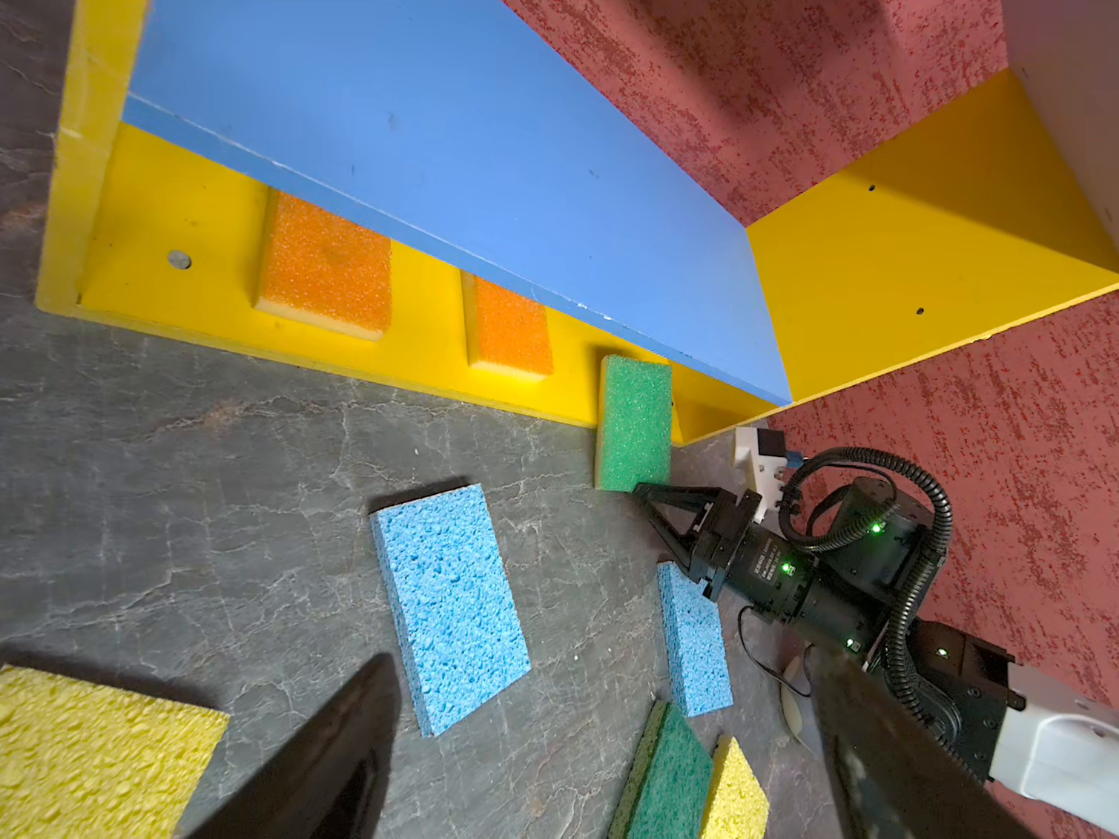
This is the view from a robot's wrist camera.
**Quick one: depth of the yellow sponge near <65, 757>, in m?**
0.179 m

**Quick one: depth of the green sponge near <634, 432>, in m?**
0.460 m

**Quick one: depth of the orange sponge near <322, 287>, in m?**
0.290 m

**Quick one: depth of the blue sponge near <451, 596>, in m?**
0.307 m

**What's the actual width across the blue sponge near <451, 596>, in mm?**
75 mm

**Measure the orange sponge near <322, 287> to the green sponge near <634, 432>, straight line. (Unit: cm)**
27.1 cm

